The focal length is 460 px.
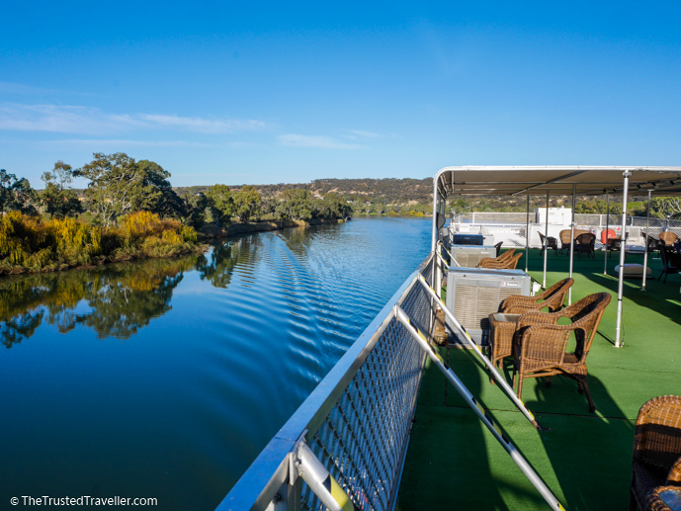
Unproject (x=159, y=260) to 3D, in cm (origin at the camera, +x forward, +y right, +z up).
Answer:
(2844, -1106, -30)

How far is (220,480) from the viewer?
5.70 m

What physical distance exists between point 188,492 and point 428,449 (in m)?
3.78

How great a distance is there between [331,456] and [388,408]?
1094mm

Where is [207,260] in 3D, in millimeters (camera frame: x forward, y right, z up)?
(28156, -8082, -299)

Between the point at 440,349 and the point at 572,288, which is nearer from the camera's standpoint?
the point at 440,349

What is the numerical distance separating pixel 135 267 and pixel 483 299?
23.8 m

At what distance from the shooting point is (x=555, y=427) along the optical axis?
137 inches

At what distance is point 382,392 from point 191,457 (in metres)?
5.07

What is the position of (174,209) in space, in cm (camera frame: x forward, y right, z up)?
(5128, -1832, 512)

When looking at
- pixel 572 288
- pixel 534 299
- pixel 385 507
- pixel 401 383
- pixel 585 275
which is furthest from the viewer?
pixel 585 275

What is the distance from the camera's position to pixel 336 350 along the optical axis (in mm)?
10477

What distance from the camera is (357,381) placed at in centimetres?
174

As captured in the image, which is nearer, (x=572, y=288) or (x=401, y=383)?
(x=401, y=383)

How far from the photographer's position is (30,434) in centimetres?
740

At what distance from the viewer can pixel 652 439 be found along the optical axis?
6.75ft

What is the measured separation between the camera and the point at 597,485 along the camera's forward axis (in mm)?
2777

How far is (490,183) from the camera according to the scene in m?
8.06

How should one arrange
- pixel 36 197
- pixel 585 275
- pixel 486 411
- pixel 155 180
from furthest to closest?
pixel 155 180
pixel 36 197
pixel 585 275
pixel 486 411

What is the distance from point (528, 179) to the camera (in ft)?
22.4

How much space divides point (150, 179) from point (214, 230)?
14151 mm

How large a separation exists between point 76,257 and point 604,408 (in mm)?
25923

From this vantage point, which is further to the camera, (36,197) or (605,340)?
(36,197)
